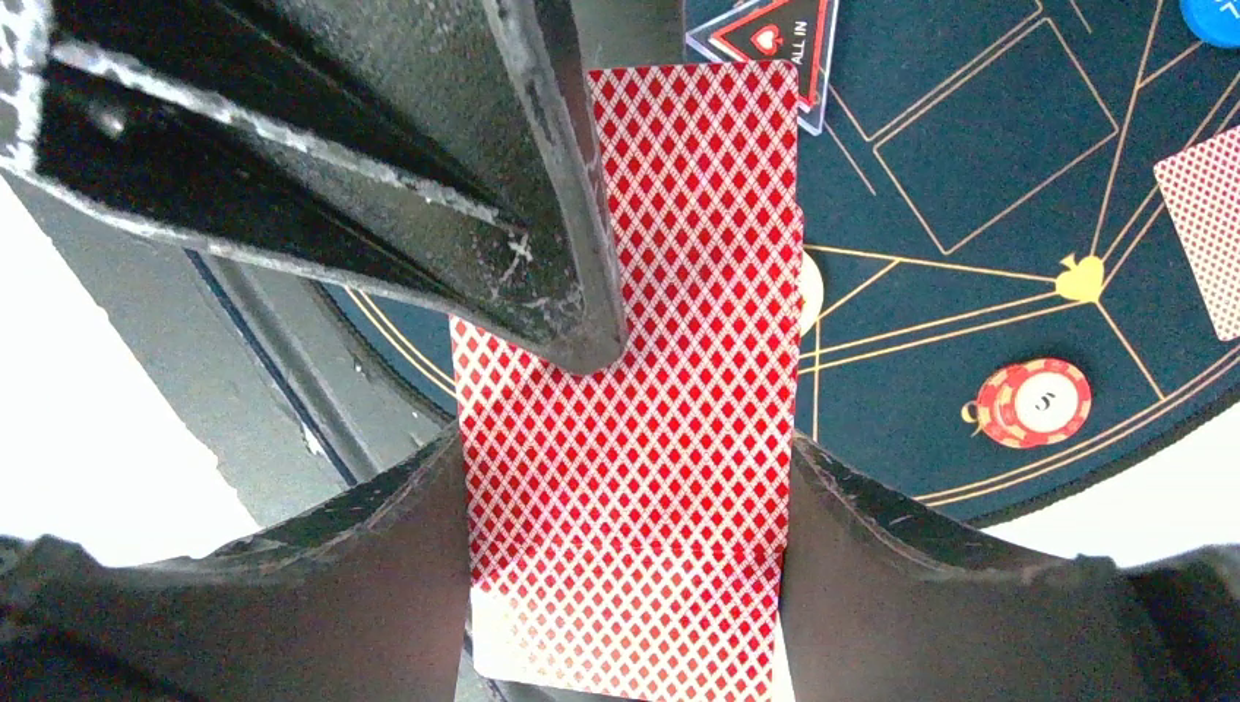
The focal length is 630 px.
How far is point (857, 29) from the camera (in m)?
0.27
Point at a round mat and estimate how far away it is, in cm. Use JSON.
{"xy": [951, 176], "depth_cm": 28.1}
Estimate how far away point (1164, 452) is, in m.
0.30
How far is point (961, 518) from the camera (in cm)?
30.9
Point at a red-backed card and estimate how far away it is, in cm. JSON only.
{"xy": [666, 293], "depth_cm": 11.0}
